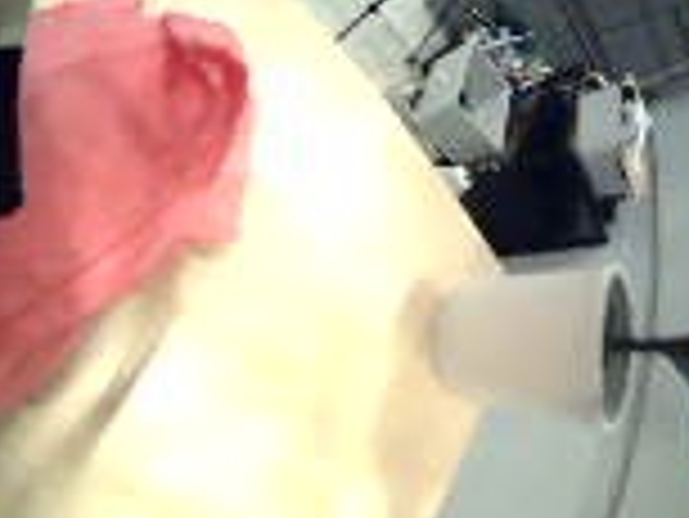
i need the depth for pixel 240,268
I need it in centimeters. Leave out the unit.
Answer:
30
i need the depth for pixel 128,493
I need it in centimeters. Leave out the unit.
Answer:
22
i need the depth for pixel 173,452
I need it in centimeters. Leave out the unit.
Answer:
24
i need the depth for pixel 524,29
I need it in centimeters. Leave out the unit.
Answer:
143
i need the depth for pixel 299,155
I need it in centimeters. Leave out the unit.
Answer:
34
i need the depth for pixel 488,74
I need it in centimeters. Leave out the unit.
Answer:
127
